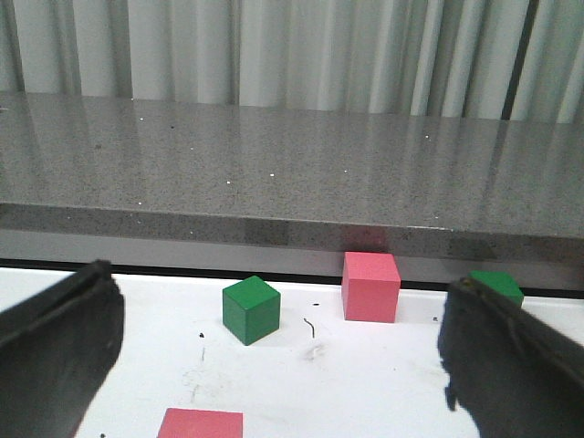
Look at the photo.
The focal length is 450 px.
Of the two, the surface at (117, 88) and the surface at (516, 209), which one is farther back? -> The surface at (117, 88)
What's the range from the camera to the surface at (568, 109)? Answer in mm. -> Around 1128 millimeters
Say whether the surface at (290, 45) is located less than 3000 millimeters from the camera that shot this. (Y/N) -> Y
